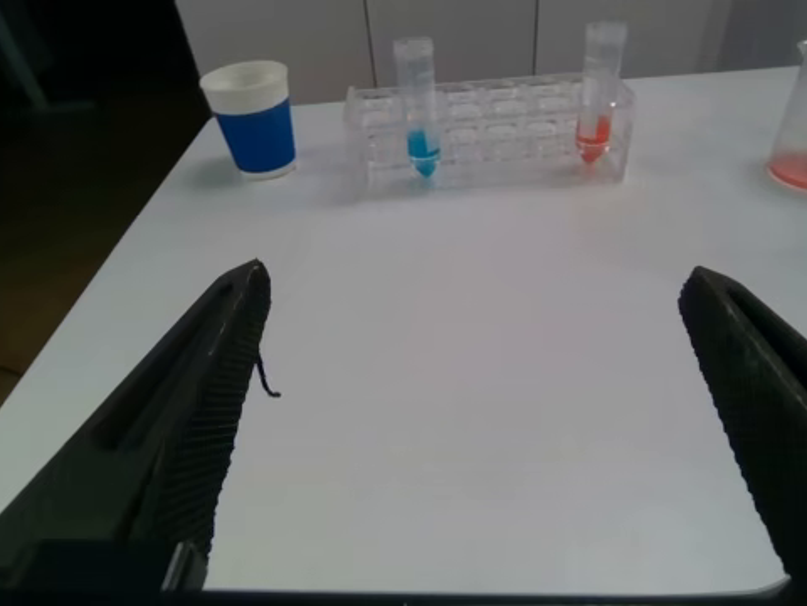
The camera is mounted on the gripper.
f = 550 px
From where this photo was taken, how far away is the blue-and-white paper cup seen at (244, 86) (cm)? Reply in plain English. In this image, the depth of the blue-and-white paper cup seen at (244, 86) is roughly 50.9 centimetres.
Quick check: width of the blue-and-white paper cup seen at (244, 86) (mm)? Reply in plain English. Edge to edge, the blue-and-white paper cup seen at (244, 86) spans 63 millimetres.
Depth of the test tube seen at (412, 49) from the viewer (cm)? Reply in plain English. The camera is separated from the test tube seen at (412, 49) by 43.6 centimetres.
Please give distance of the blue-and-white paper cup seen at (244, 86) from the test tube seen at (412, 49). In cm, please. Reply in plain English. Taking depth into account, the blue-and-white paper cup seen at (244, 86) and the test tube seen at (412, 49) are 17.6 centimetres apart.
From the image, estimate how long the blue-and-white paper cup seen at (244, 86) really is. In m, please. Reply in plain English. The longest measurement of the blue-and-white paper cup seen at (244, 86) is around 0.109 metres.
